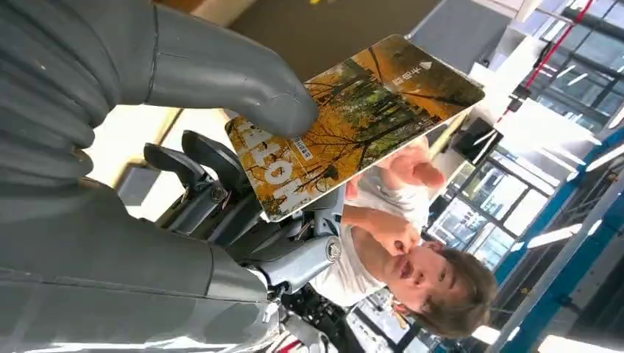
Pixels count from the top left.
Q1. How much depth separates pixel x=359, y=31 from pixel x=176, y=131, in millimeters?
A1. 160 millimeters

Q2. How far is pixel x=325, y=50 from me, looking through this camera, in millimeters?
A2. 303 millimeters

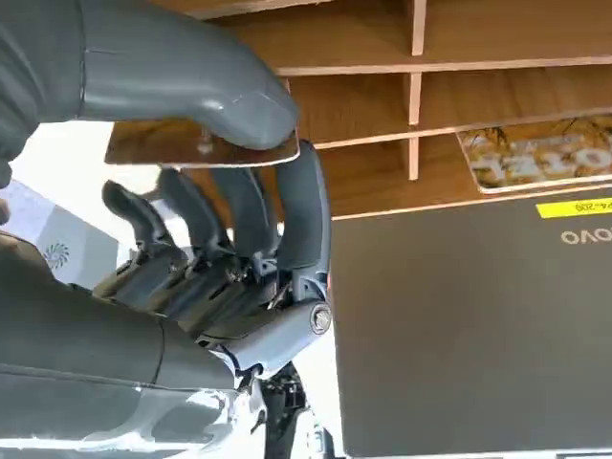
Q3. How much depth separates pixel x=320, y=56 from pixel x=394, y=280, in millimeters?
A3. 120 millimeters

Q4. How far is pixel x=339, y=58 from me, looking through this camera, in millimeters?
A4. 139 millimeters

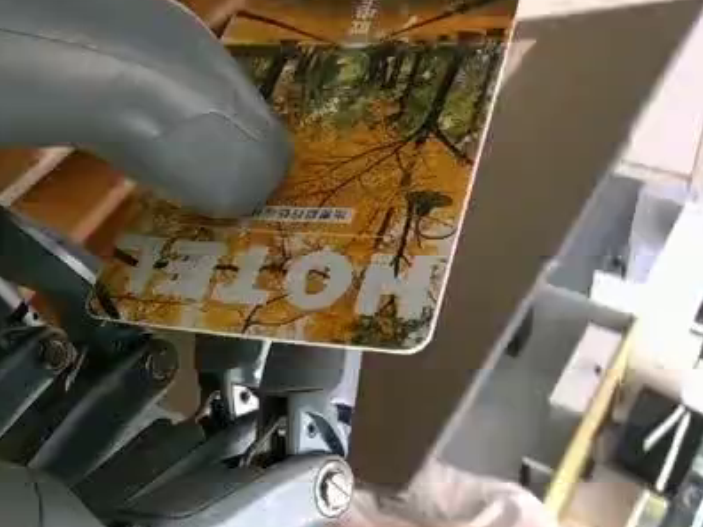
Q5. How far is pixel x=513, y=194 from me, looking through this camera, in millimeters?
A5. 395 millimeters

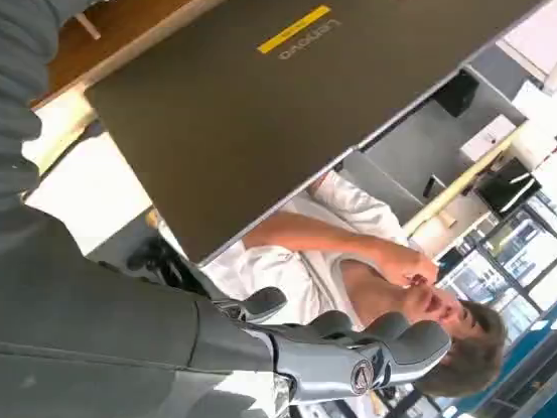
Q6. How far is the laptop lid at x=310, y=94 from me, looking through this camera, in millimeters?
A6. 325 millimeters

